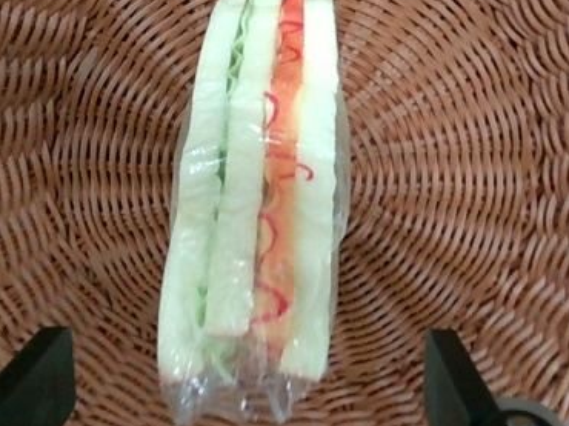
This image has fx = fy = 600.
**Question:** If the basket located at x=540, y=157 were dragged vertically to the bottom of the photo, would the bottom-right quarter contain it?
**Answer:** yes

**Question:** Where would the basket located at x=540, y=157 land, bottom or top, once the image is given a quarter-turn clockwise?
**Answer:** bottom

